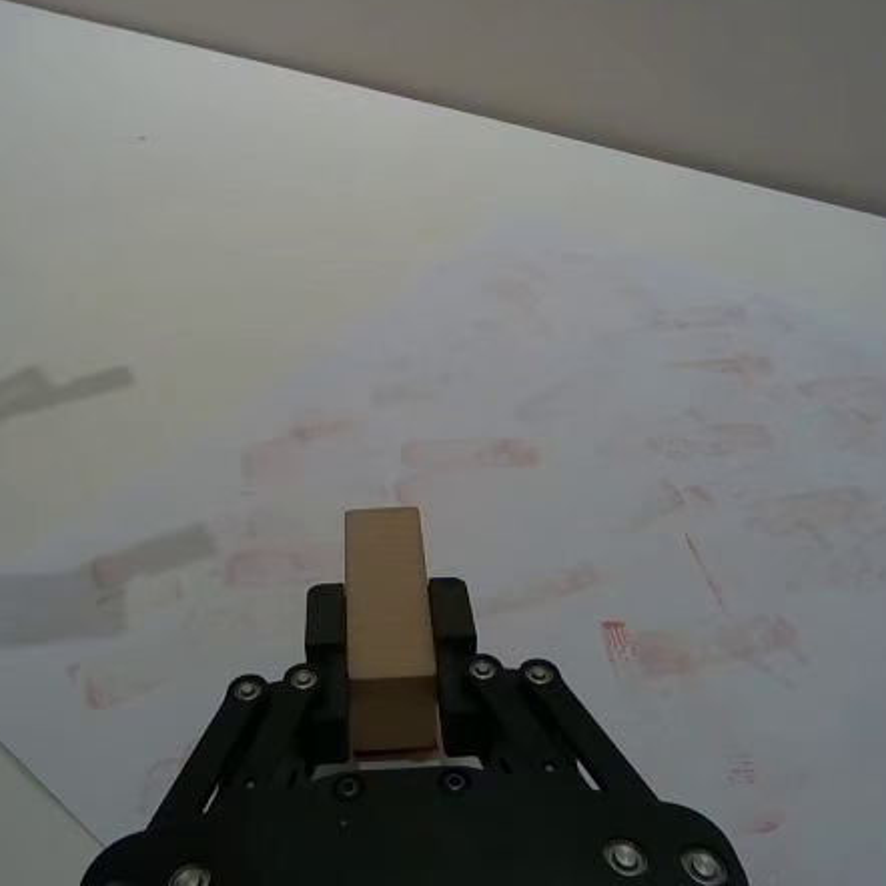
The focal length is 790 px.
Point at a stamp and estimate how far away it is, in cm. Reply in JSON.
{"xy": [387, 616], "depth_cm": 16.7}
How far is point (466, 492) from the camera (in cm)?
23.7
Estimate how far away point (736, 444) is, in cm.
25.1
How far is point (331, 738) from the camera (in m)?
0.145
